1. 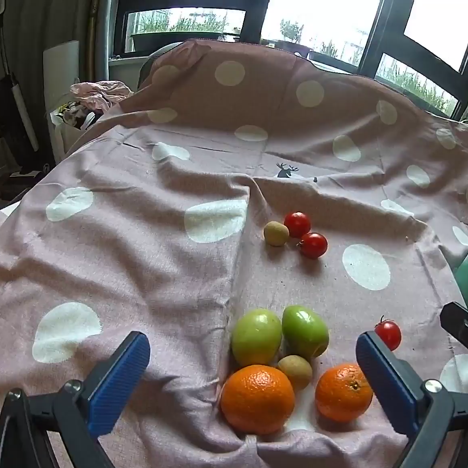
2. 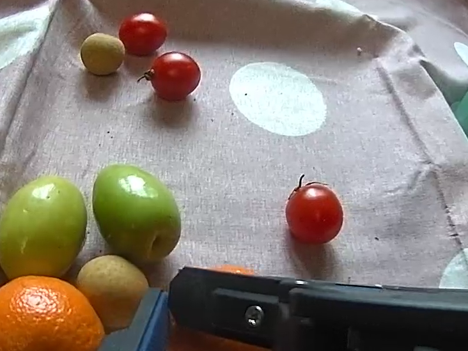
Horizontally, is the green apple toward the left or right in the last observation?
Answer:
left
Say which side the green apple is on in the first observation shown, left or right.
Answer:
right
